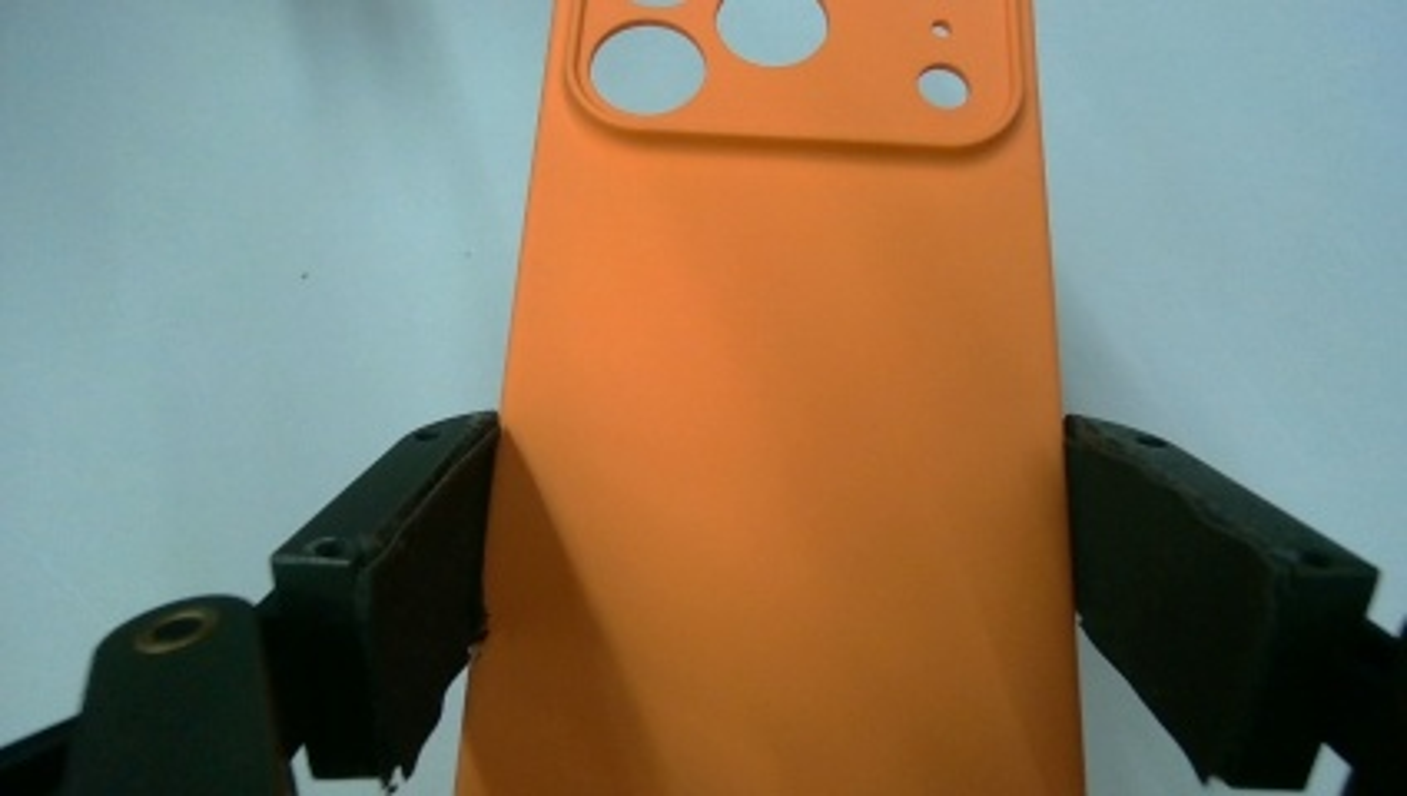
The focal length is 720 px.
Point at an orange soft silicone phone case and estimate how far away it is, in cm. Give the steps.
Pixel: (784, 615)
Edges: (506, 398), (1056, 398)
Span in the image = 1056 − 506 = 550 px
Physical span ≈ 6.4 cm
Distance = focal length × physical span / span in the image = 720 × 6.4 / 550 = 8.4 cm
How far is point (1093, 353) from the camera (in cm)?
18.3
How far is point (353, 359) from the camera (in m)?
0.19
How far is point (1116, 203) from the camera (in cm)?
20.0
